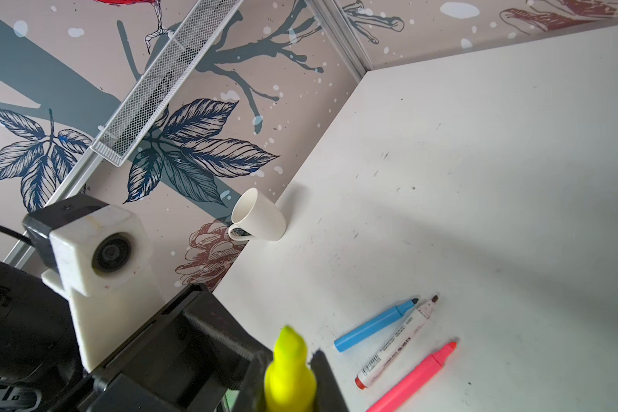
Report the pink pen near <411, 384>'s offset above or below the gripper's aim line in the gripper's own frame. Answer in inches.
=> Down by 6.9 inches.
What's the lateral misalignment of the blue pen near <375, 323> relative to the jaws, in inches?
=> Right by 4.1 inches.
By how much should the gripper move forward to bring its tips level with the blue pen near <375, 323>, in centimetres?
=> 17.1 centimetres.
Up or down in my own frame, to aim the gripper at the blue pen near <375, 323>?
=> Down.
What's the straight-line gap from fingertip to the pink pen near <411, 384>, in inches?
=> 9.4 inches.
